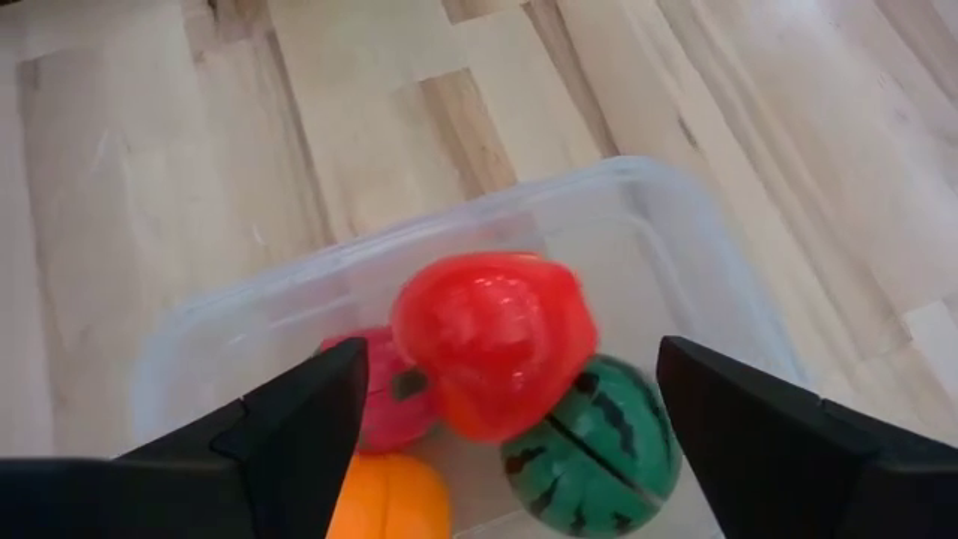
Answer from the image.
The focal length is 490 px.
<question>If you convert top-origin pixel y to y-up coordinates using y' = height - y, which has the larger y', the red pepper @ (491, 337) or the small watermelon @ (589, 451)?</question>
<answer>The red pepper</answer>
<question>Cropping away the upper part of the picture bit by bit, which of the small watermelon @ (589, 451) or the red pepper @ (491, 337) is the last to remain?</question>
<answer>The small watermelon</answer>
